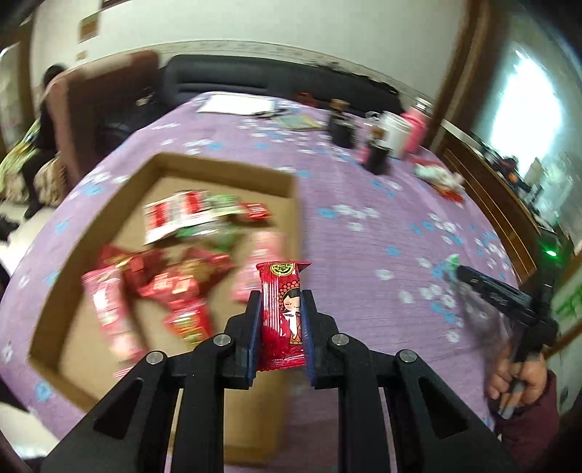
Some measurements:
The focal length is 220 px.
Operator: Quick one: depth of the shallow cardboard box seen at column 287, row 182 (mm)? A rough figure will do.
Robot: Approximately 281 mm
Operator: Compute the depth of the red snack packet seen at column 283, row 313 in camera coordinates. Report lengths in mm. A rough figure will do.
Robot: Approximately 103 mm
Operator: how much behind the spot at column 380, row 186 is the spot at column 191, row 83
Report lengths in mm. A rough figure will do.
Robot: Approximately 784 mm
